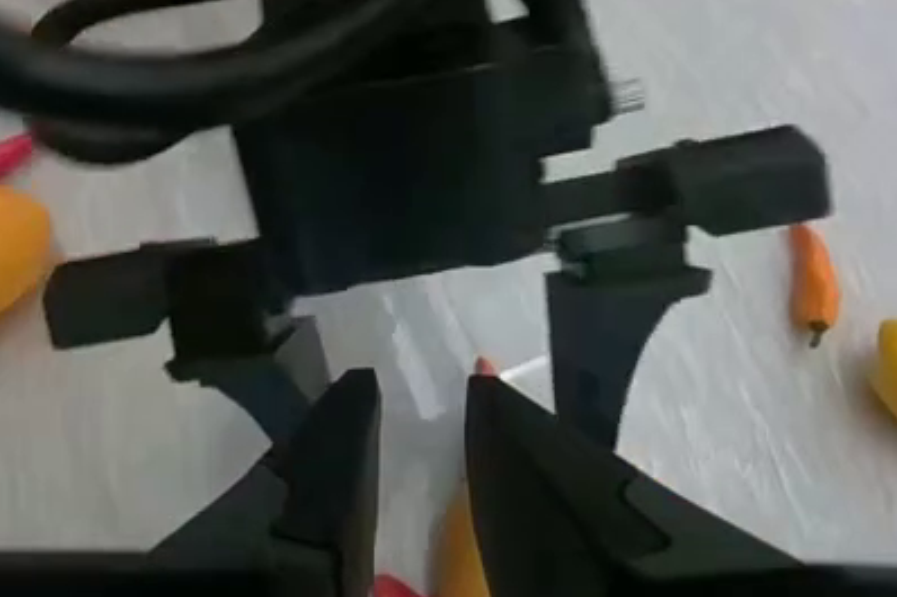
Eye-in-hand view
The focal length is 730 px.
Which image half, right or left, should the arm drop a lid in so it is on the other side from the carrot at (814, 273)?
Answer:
left
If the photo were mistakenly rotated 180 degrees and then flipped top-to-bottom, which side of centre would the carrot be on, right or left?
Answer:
left
